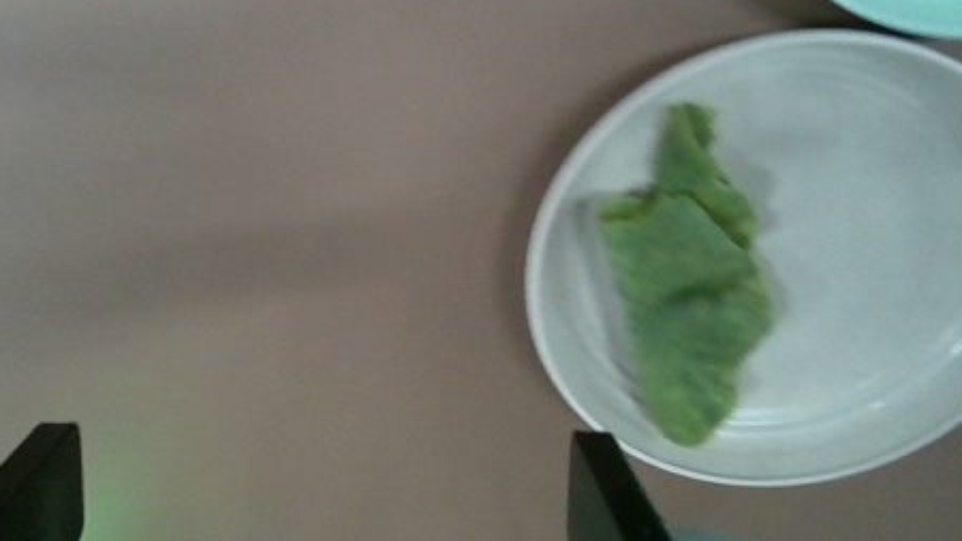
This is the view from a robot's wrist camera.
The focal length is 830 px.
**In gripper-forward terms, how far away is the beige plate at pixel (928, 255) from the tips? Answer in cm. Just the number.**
16.6

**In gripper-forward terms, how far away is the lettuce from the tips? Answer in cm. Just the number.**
16.4

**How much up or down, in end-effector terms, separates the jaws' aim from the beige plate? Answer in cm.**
up by 0.8

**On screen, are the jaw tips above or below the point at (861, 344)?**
Below.

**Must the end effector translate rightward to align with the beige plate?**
Yes.

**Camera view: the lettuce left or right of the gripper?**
right

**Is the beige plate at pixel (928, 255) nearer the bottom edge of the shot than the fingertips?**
No.

